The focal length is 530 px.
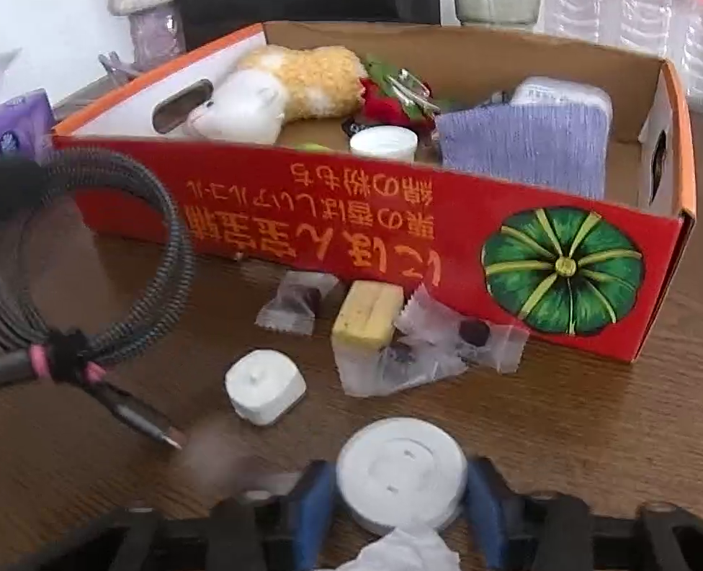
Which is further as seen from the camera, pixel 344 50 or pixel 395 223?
pixel 344 50

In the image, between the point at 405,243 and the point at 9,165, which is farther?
the point at 405,243

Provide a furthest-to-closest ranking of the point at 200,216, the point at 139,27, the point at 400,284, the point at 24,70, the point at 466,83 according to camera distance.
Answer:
the point at 24,70
the point at 139,27
the point at 466,83
the point at 200,216
the point at 400,284

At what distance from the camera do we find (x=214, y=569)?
0.067 metres

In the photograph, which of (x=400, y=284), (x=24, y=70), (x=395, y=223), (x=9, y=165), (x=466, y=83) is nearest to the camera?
(x=9, y=165)

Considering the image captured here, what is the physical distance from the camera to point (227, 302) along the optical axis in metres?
0.247

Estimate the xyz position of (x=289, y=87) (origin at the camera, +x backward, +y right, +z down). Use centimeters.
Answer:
(-37.1, -4.6, -14.4)

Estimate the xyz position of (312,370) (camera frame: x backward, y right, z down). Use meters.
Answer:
(-0.210, -0.015, 0.033)

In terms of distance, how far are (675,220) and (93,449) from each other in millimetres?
229

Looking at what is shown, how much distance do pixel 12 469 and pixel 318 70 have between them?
31.9 centimetres

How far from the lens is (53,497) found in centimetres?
17.4

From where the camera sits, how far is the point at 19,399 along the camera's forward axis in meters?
0.216

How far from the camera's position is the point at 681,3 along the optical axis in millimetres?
355

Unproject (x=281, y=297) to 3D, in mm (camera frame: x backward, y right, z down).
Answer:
(-235, -30, 5)

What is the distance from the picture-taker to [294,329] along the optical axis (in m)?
0.223

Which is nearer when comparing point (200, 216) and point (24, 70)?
point (200, 216)

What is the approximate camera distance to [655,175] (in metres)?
0.246

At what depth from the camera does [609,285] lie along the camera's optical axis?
0.174 meters

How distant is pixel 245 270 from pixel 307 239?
4.7cm

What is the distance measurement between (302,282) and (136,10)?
506 mm

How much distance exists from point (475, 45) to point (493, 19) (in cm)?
11.4

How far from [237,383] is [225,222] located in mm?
87

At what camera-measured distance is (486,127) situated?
11.22 inches
